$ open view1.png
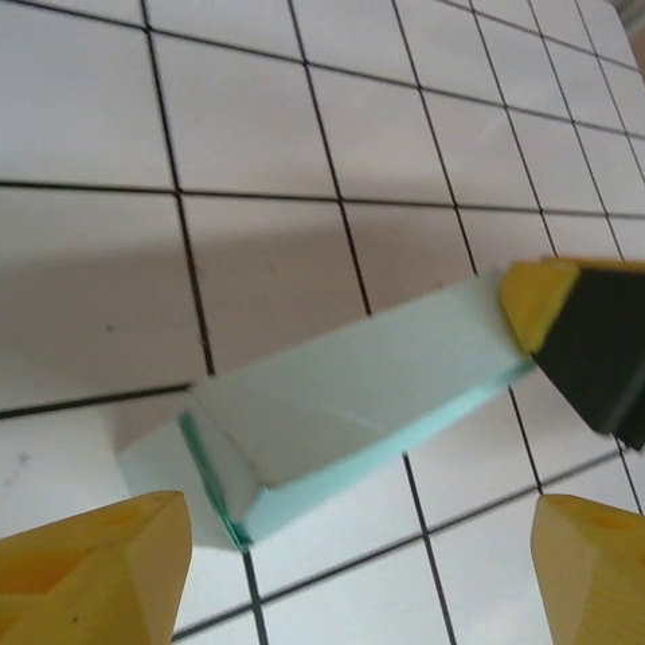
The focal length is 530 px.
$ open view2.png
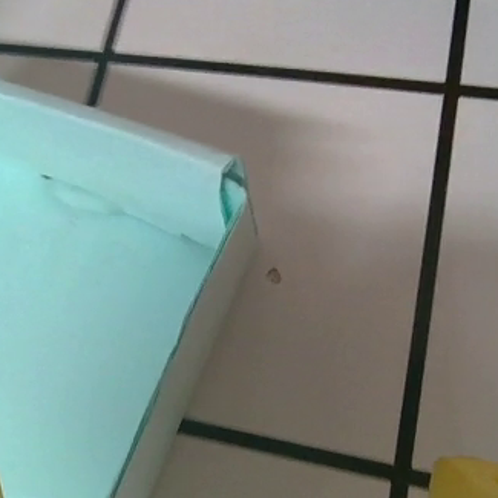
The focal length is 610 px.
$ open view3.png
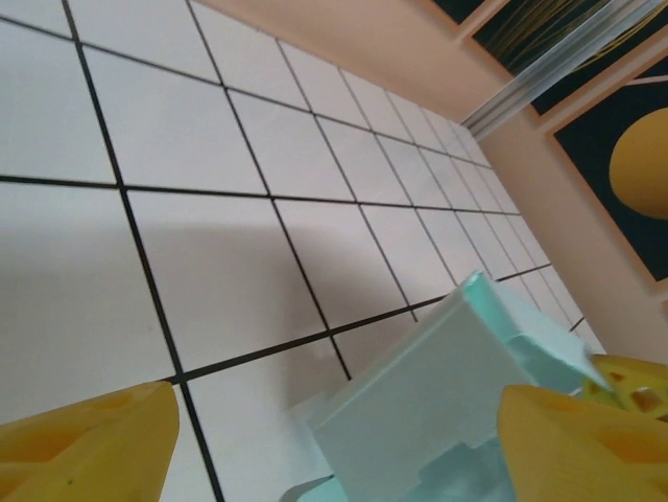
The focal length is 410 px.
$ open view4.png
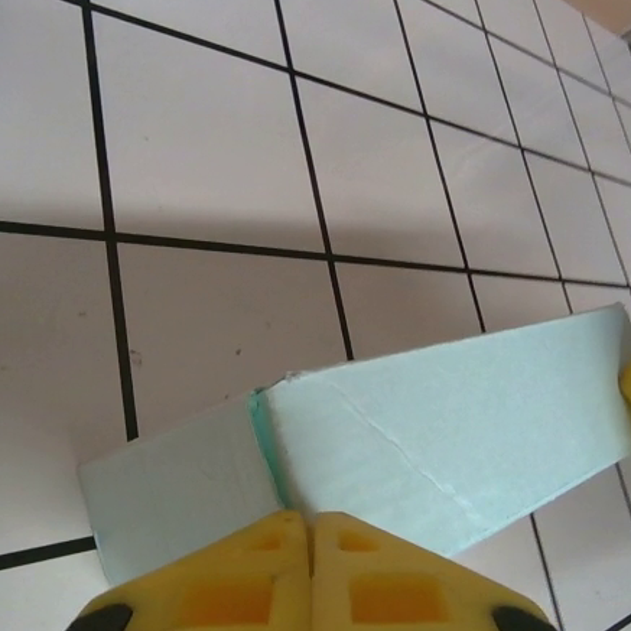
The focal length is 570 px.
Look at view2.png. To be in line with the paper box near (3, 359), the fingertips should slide 6 cm to the left.
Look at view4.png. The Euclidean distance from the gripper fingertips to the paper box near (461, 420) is 5 cm.
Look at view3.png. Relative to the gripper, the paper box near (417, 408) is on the right.
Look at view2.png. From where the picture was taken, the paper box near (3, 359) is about 16 cm away.
